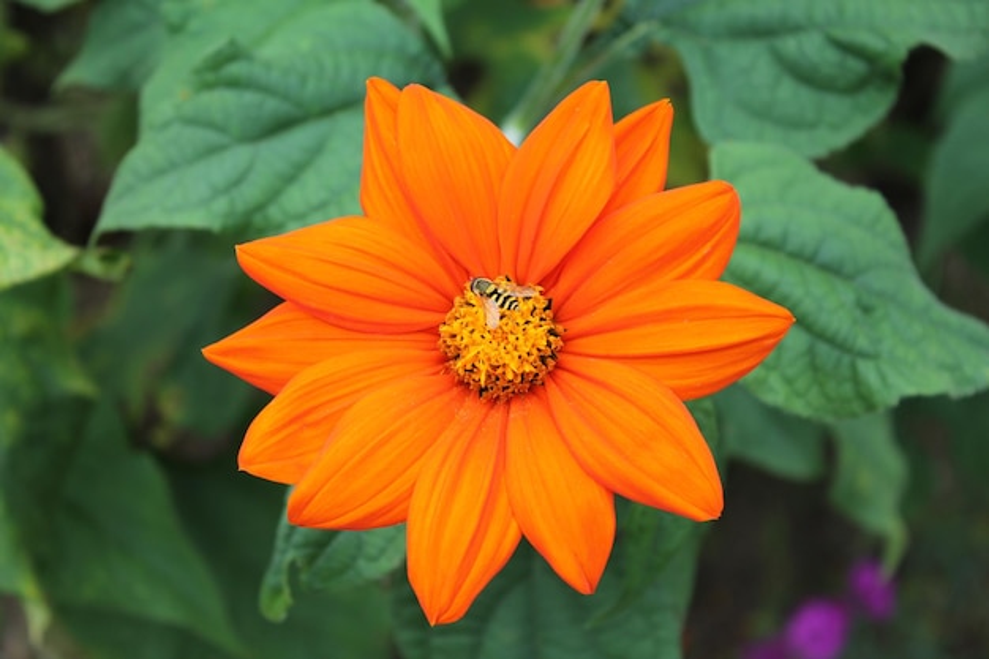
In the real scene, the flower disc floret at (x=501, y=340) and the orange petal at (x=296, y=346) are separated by 2.8 centimetres, point to point.
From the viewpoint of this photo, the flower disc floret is 24.5 centimetres away.
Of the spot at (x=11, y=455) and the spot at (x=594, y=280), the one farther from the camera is the spot at (x=11, y=455).
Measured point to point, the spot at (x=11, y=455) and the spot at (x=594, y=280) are 12.9 centimetres apart.
